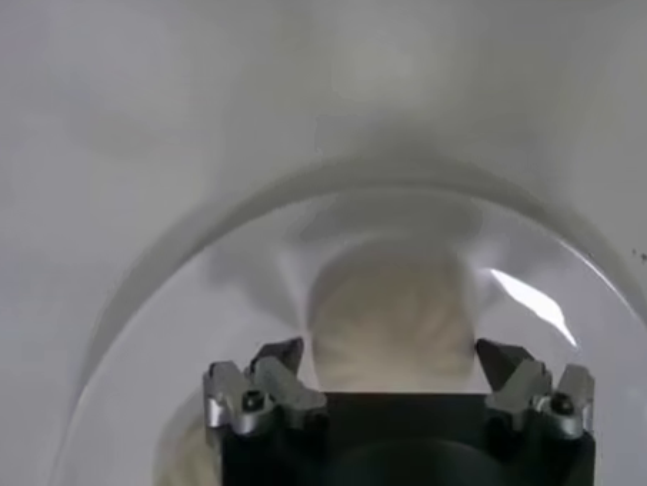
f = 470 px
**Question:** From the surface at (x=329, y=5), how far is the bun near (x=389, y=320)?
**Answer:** As the crow flies, the surface at (x=329, y=5) to the bun near (x=389, y=320) is 16.8 cm.

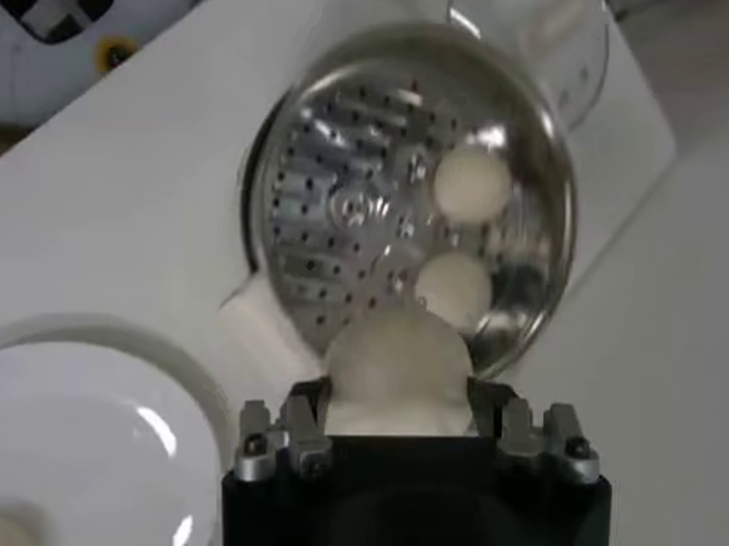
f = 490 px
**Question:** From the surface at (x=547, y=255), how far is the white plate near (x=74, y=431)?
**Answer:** As the crow flies, the surface at (x=547, y=255) to the white plate near (x=74, y=431) is 49.0 cm.

